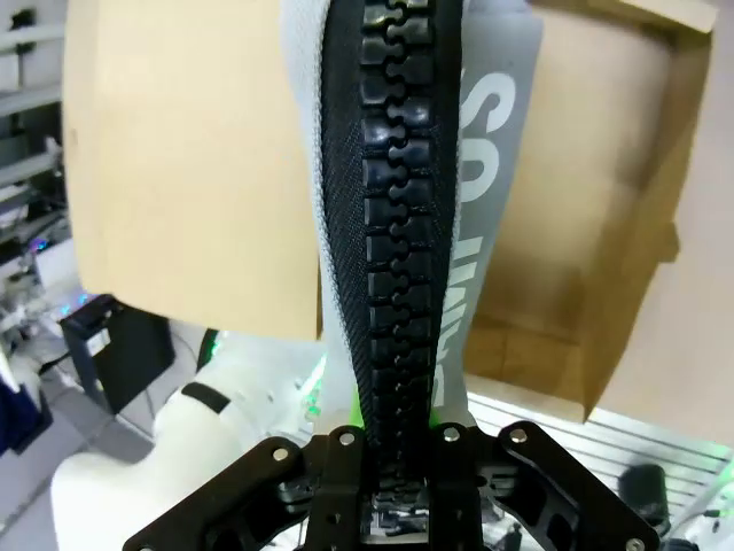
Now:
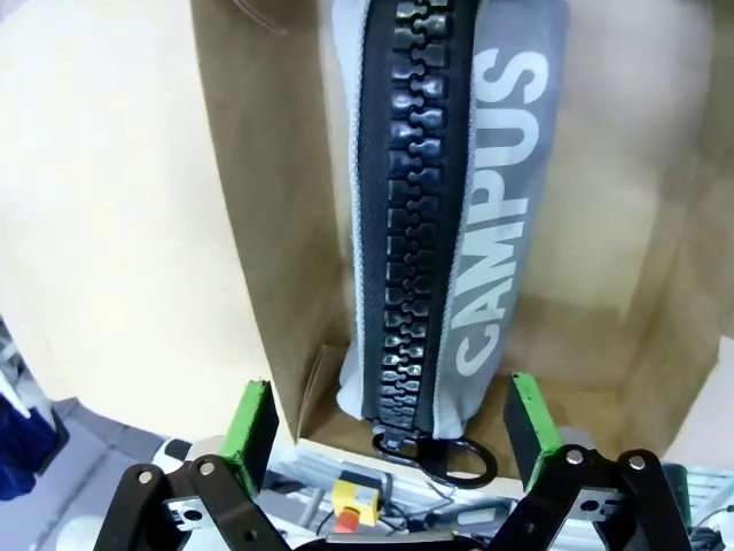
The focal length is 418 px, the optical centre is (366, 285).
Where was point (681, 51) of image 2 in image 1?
[628, 74]
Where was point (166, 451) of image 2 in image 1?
[179, 394]
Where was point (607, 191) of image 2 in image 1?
[570, 172]
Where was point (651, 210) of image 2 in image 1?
[604, 188]
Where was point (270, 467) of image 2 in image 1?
hidden
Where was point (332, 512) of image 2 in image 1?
hidden
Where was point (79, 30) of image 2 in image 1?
out of view
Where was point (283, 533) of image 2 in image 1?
hidden
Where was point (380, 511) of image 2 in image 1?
hidden
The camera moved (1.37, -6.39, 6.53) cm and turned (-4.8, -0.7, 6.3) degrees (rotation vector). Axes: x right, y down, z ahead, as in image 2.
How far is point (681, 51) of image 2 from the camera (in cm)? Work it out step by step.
Match in image 1: (628, 74)
Lens distortion: too large to triangulate
Depth ≈ 12.0 cm
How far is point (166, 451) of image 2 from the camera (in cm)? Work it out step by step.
Match in image 1: (179, 394)
Lens distortion: too large to triangulate
Depth ≈ 38.1 cm
